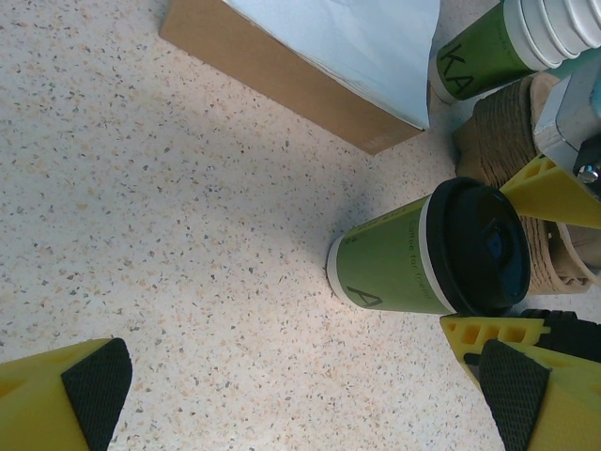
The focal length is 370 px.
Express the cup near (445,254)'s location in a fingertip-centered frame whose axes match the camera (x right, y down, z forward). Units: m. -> 0.075, -0.019, 0.099
